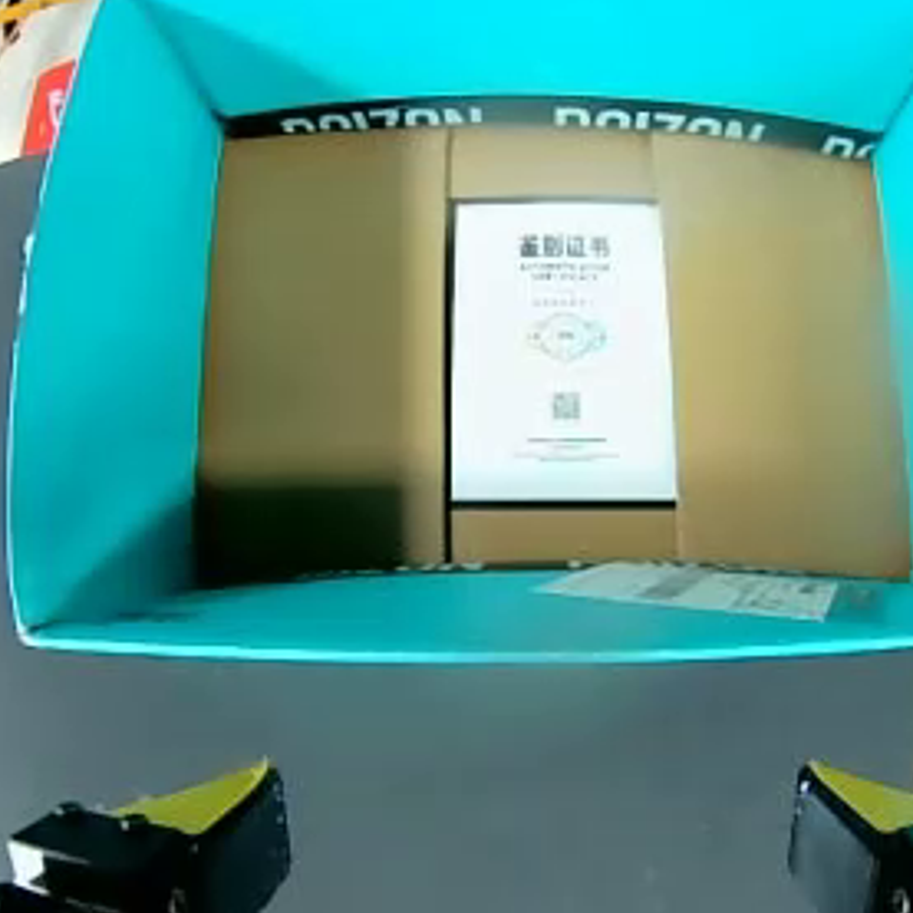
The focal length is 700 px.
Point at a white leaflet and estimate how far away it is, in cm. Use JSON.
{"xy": [558, 347], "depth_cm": 34.7}
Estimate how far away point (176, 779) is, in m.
0.349
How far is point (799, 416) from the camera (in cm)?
34.5
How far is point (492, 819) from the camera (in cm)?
35.0
